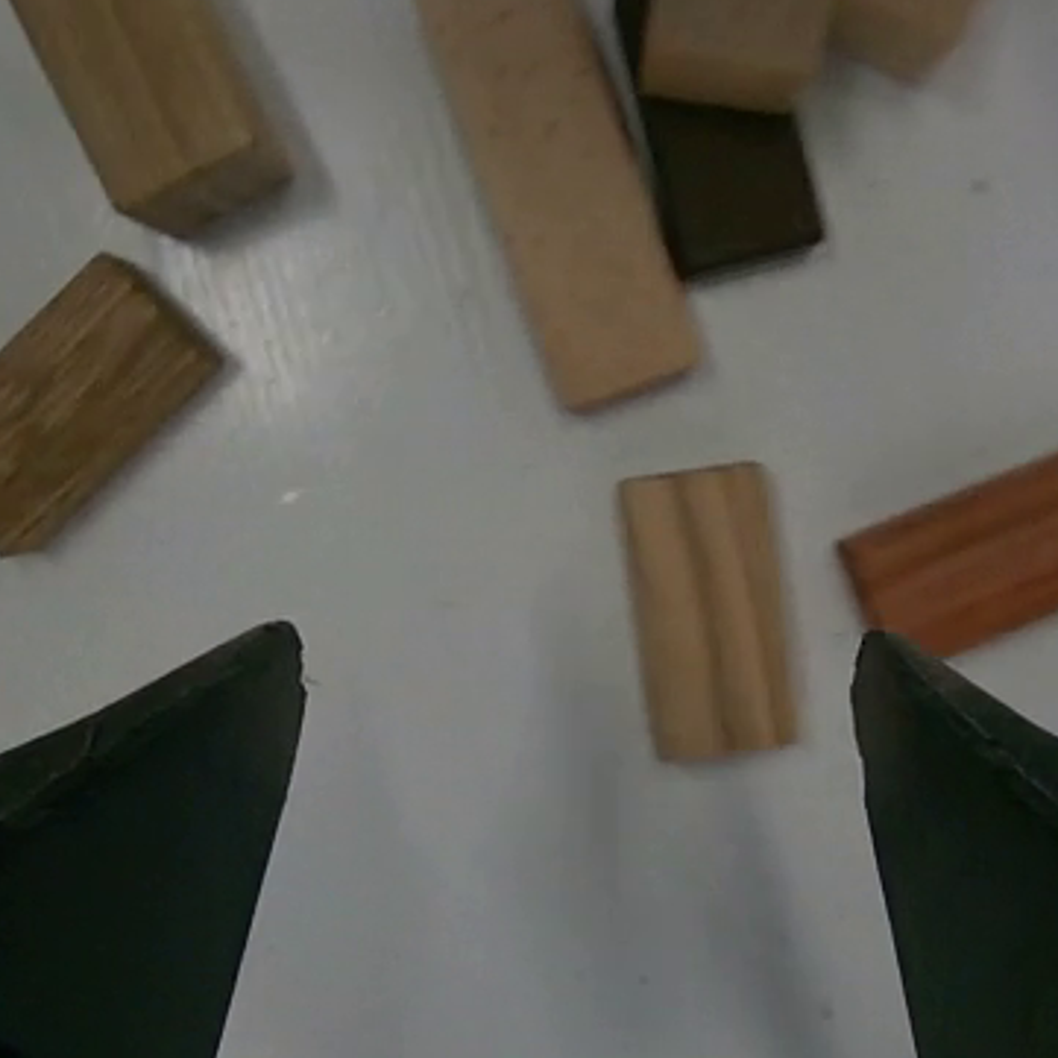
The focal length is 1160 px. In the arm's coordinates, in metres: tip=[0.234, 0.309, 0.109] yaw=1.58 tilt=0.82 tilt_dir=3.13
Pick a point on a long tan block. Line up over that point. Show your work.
Long tan block: at (112, 10)
Spot straight below the gripper: (584, 567)
Offset right in the picture ≈ -0.086 m
Offset up in the picture ≈ 0.106 m
Picture right, in the arm's axes = (cos(yaw), sin(yaw)) = (cos(1.58), sin(1.58)) = (-0.009, 1.000)
Picture up, in the arm's axes = (-sin(yaw), cos(yaw)) = (-1.000, -0.009)
Move = offset right · picture right + offset up · picture up = -0.086 · (-0.009, 1.000) + 0.106 · (-1.000, -0.009) = (-0.105, -0.087) m
Target = tip + move = (0.234, 0.309) + (-0.105, -0.087) = (0.129, 0.222) m
Length of the move = √((-0.105)² + (-0.087)²) = 0.136 m
Lined up before the move (within 0.02 m)? 0.136 ≥ 0.02, so no
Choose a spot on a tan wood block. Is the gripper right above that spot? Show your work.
Tan wood block: at (106, 361)
Spot straight below the gripper: (584, 567)
Offset right in the picture ≈ -0.096 m
Offset up in the picture ≈ 0.043 m
Picture right, in the arm's axes = (cos(yaw), sin(yaw)) = (cos(1.58), sin(1.58)) = (-0.009, 1.000)
Picture up, in the arm's axes = (-sin(yaw), cos(yaw)) = (-1.000, -0.009)
Move = offset right · picture right + offset up · picture up = -0.096 · (-0.009, 1.000) + 0.043 · (-1.000, -0.009) = (-0.042, -0.096) m
Target = tip + move = (0.234, 0.309) + (-0.042, -0.096) = (0.192, 0.213) m
Length of the move = √((-0.042)² + (-0.096)²) = 0.105 m
Lined up (within 0.02 m)? 0.105 ≥ 0.02, so no
